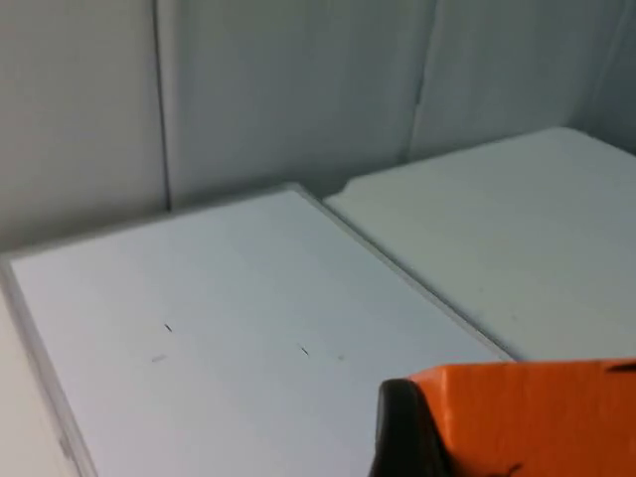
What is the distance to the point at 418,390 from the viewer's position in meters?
0.110

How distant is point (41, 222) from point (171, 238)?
0.147m

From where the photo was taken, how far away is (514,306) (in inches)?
26.78

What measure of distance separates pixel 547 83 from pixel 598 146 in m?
0.143

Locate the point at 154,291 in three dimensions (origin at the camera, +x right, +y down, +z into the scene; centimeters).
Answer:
(-17.5, 4.4, 64.2)

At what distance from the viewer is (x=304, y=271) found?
68.9cm

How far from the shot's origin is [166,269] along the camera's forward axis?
67.5cm

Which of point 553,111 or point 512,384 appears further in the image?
point 553,111

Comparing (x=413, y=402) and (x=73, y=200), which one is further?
(x=73, y=200)

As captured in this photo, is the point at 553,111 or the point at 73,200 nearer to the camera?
the point at 73,200

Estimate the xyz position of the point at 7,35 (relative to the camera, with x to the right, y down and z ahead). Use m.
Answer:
(-0.301, -0.206, 0.589)

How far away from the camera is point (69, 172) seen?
2.283ft

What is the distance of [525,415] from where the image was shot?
0.349 ft

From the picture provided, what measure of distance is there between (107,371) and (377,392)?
0.790 ft

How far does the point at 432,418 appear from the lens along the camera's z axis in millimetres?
107

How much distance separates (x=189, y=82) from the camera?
0.712 m

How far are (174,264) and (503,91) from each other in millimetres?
629

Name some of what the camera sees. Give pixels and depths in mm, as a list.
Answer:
- orange-red cube (542,407): 107 mm
